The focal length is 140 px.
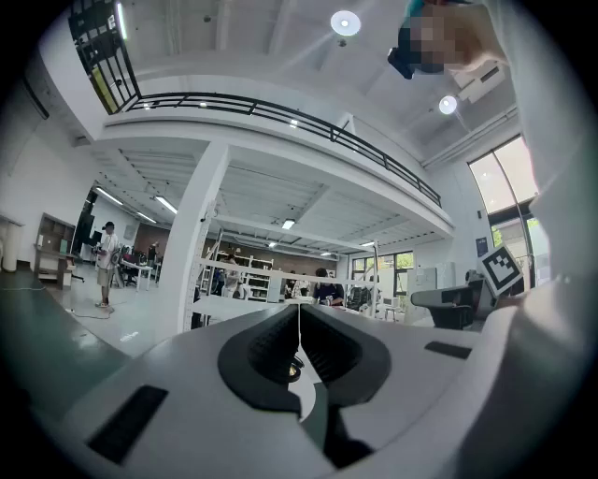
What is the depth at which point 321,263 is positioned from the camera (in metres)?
5.323

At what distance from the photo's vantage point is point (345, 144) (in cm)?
216.4

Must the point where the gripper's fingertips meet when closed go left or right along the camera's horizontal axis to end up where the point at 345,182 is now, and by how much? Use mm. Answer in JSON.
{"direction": "right", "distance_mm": 600}

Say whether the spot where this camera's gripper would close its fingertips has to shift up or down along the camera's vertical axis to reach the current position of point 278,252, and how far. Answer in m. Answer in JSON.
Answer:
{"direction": "down", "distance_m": 0.517}

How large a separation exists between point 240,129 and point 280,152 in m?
0.567

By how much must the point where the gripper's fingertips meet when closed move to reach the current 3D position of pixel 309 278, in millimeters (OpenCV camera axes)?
(105, 353, 1249)

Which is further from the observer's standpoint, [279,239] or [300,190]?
[300,190]

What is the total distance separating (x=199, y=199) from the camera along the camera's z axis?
3.512 feet

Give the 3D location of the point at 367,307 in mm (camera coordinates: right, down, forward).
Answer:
(842, 853, 1511)

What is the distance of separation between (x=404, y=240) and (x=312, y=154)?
4.643 metres

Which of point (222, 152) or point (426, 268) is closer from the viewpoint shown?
point (222, 152)

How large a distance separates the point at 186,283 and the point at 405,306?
5144 mm

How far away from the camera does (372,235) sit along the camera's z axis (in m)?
3.890

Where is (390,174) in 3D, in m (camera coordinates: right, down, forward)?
(1.426, -0.976, 1.865)

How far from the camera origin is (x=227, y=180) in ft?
7.571

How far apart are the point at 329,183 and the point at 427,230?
3.894 meters

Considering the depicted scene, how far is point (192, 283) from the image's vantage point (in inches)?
39.62

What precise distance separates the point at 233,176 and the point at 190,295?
77.71 inches

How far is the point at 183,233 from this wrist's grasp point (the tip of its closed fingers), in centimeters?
129.2

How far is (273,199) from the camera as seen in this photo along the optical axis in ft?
9.472

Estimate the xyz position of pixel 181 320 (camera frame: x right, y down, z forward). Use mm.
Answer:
(-983, 703, 885)

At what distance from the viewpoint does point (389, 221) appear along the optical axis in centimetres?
312.0

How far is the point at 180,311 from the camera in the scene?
0.874 metres

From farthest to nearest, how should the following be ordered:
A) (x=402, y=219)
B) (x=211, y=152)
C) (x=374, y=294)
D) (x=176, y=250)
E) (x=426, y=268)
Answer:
(x=426, y=268) > (x=402, y=219) > (x=374, y=294) > (x=211, y=152) > (x=176, y=250)

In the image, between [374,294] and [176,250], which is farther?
[374,294]

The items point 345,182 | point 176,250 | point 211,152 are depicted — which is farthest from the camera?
point 345,182

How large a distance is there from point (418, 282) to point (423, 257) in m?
0.801
